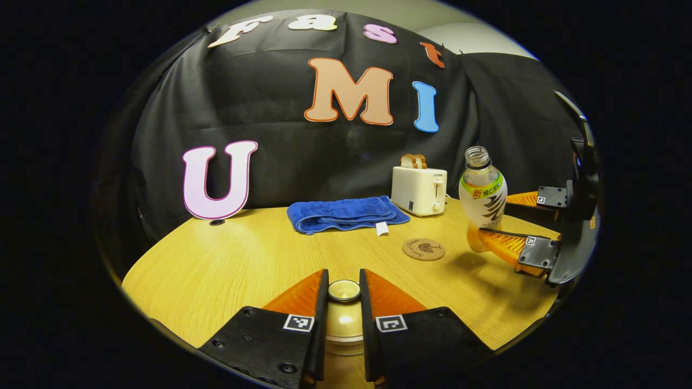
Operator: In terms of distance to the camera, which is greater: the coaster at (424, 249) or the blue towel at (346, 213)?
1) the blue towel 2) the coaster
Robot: 1
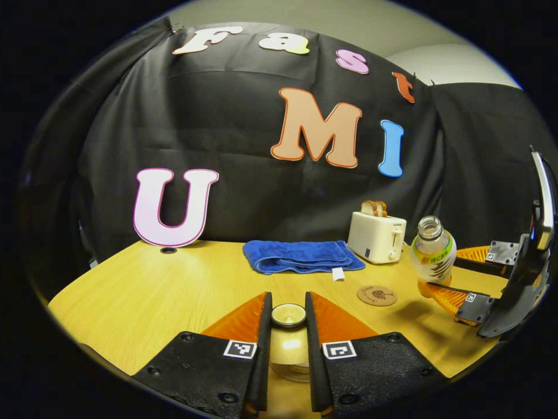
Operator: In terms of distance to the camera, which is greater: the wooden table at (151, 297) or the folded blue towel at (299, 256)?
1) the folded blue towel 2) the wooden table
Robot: 1
